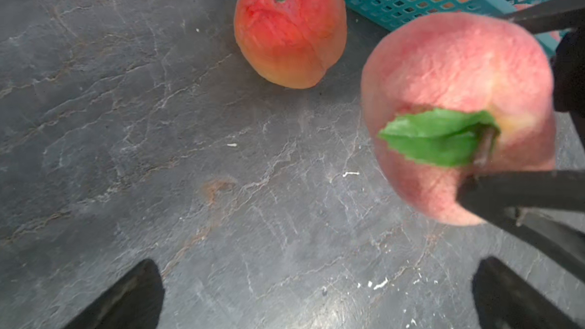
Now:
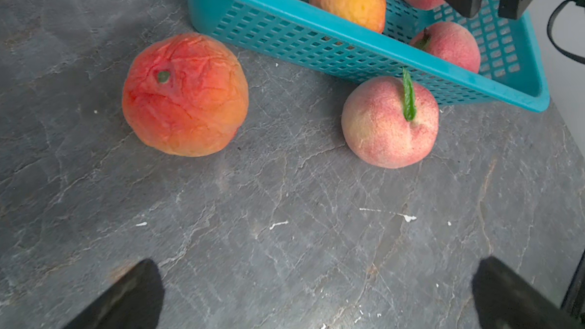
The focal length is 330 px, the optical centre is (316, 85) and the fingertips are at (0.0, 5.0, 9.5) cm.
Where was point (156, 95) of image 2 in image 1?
[274, 13]
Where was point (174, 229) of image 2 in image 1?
[260, 156]
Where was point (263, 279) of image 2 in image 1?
[335, 222]
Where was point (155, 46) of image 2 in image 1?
out of view
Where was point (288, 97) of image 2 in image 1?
[365, 54]
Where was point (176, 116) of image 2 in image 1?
[292, 35]
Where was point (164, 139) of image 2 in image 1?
[273, 59]
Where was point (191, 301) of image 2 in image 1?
[271, 227]
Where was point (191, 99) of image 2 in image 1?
[308, 21]
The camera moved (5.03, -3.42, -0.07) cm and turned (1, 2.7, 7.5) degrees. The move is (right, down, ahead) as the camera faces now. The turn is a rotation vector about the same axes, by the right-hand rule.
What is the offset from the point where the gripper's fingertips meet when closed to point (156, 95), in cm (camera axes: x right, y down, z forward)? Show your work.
In image 1: (274, 13)
Lens distortion: small
Without the rotation = (274, 13) rotated by (-1, -2.7, -7.5) degrees = (250, 26)
Disparity in x = 250 - 156 = 94 px
Pixels from centre = 250 - 316 = -66 px
Depth = (focal length × move right - pixels from centre × move ahead) / disparity = (330 × 5.03 - (-66) × (-0.07)) / 94 = (1659.9 - 4.62) / 94 = 1655.28 / 94 = 17.6 cm
Right of the camera = (x - centre x) × depth / focal length = (156 - 316) × 17.6 / 330 = -8.5 cm
Down from the camera = (y - centre y) × depth / focal length = (95 - 85) × 17.6 / 330 = 0.5 cm
Offset = (right, down, depth) - fingertips = (-8.5, 0.5, 17.6) - (0.0, 5.0, 9.5) = (-8.5, -4.5, 8.1) cm
If I closed now, would that point be between the fingertips? no
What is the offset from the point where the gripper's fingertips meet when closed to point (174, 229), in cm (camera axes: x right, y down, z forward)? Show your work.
In image 1: (260, 156)
Lens distortion: small
Without the rotation = (260, 156) rotated by (-1, -2.7, -7.5) degrees = (254, 170)
Disparity in x = 254 - 174 = 80 px
Pixels from centre = 254 - 316 = -62 px
Depth = (focal length × move right - pixels from centre × move ahead) / disparity = (330 × 5.03 - (-62) × (-0.07)) / 80 = (1659.9 - 4.34) / 80 = 1655.56 / 80 = 20.7 cm
Right of the camera ≈ -9.0 cm
Down from the camera ≈ 8.5 cm
Offset = (right, down, depth) - fingertips = (-9.0, 8.5, 20.7) - (0.0, 5.0, 9.5) = (-9.0, 3.5, 11.2) cm
If I closed now, would that point be between the fingertips? no
